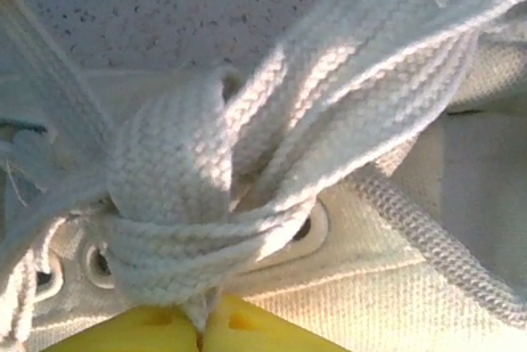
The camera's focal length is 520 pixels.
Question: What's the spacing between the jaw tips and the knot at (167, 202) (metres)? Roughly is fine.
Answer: roughly 0.03 m

